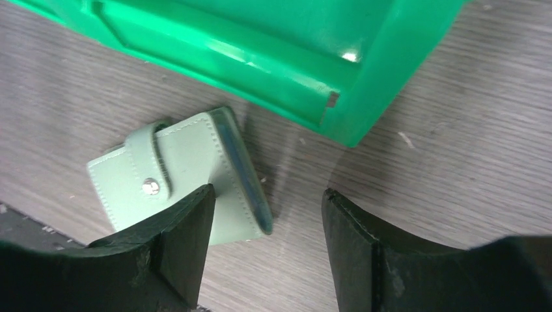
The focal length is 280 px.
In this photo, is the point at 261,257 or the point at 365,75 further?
the point at 261,257

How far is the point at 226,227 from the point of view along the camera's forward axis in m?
0.157

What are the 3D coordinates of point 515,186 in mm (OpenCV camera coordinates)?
(106, 12, 121)

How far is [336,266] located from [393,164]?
0.182ft

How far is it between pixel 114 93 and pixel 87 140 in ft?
0.155

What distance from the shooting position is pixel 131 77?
0.541ft

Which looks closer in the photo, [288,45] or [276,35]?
[288,45]

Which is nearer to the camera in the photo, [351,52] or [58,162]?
[351,52]

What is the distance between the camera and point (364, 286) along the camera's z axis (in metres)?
0.083

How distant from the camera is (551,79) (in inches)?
4.13

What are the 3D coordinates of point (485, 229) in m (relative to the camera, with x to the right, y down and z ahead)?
(0.101, 0.033, 0.132)

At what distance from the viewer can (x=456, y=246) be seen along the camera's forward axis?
139 mm

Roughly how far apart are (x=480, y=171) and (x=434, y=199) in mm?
23

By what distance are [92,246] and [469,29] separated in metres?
0.148

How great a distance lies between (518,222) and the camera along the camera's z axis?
12.6cm

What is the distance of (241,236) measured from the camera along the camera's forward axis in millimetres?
157

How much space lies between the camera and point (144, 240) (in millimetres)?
76

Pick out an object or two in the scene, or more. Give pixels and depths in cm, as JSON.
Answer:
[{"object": "card holder", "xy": [170, 170], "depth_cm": 15.5}]
